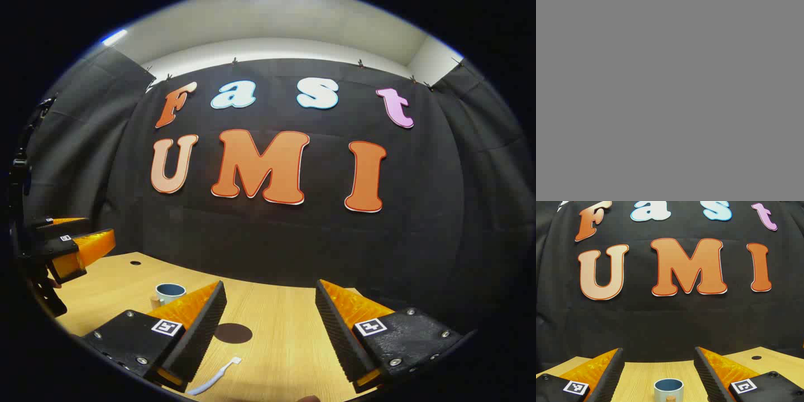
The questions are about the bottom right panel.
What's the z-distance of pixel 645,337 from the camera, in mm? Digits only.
658
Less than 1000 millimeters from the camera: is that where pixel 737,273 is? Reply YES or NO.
YES
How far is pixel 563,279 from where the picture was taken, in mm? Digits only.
615
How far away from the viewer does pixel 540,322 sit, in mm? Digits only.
597
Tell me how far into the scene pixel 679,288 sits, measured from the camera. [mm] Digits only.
660
